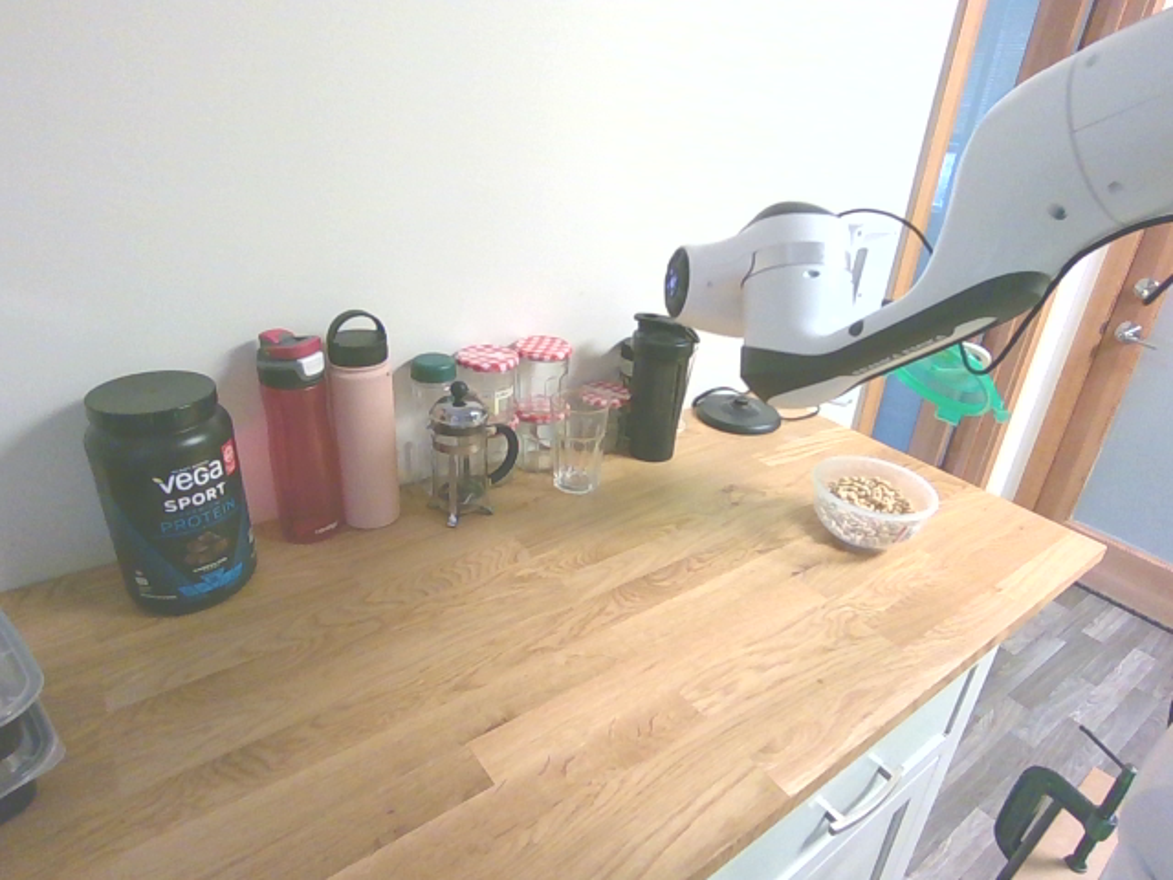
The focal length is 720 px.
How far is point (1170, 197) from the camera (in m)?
0.393
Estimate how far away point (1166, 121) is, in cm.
36.8
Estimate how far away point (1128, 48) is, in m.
0.382
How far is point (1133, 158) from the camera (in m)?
0.385
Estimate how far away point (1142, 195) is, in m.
0.397
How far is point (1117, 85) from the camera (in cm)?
38.1
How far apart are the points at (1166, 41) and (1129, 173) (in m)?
0.063
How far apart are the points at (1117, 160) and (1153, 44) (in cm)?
5.5
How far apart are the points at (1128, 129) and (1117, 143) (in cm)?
0.8
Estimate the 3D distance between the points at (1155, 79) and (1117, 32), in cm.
5.2
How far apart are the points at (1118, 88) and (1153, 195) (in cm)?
6.1
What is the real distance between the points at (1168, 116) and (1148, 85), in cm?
1.9
